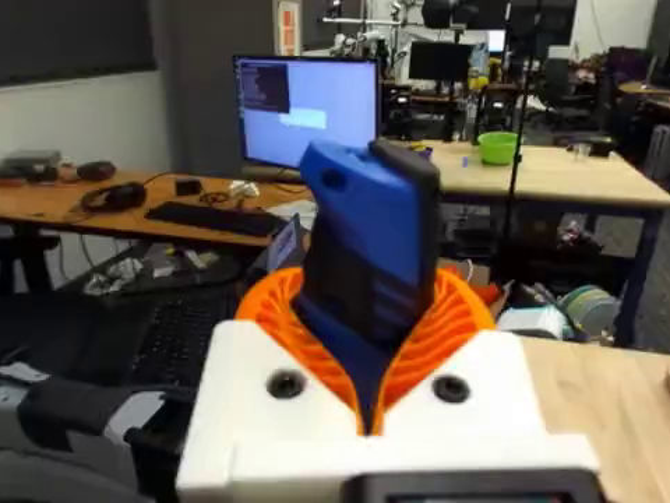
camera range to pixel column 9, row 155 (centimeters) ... 222
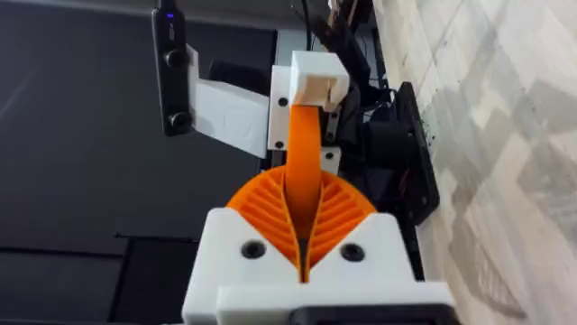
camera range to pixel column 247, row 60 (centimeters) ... 301
